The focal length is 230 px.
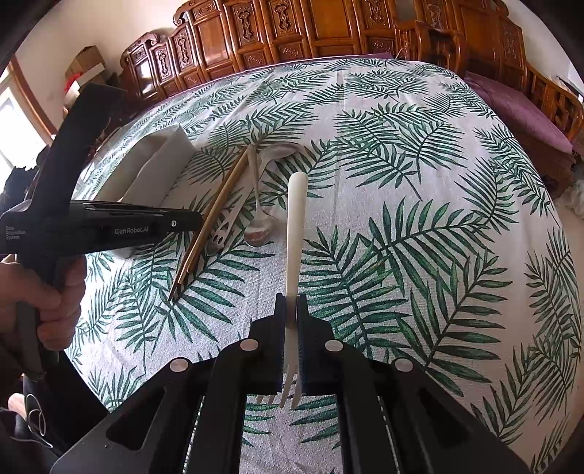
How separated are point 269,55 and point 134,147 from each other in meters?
1.093

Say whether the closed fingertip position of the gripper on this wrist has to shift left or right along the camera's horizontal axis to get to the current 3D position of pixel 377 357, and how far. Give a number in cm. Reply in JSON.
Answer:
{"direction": "right", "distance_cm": 5.4}

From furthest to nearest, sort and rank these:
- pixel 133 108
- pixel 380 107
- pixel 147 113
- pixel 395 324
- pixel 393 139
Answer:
pixel 133 108 → pixel 147 113 → pixel 380 107 → pixel 393 139 → pixel 395 324

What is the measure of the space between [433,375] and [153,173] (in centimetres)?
34.5

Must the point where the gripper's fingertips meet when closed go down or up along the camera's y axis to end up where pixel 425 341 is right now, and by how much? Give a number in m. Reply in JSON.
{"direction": "down", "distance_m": 0.026}

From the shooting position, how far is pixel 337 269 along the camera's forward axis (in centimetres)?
16.1

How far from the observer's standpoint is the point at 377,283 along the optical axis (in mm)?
148

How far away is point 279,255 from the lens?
179 mm

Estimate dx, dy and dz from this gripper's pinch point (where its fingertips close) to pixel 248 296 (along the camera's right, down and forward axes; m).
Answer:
(-0.033, 0.002, 0.037)

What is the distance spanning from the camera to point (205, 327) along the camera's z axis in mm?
160

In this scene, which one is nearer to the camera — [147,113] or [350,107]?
[350,107]

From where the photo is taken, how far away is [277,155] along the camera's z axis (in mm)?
246

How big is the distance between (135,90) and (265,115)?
1872 mm

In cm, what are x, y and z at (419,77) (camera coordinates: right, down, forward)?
(27.7, -36.2, 32.0)

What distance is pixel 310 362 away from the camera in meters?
0.074

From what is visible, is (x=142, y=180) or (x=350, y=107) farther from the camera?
(x=350, y=107)

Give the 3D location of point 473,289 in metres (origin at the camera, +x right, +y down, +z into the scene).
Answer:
(0.136, 0.032, 0.124)

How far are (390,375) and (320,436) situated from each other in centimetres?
8.5

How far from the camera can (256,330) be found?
0.297 ft

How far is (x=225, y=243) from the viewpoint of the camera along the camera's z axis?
0.649ft

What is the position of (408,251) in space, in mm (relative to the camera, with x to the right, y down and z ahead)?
(90, 4, 154)

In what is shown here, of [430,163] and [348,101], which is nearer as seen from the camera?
[430,163]

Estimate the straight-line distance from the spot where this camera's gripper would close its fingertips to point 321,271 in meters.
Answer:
0.044

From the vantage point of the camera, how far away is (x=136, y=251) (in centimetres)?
22.8

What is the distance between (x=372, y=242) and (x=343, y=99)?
269 mm

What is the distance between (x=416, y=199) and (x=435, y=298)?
0.090m

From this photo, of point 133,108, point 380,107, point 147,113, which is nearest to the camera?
point 380,107
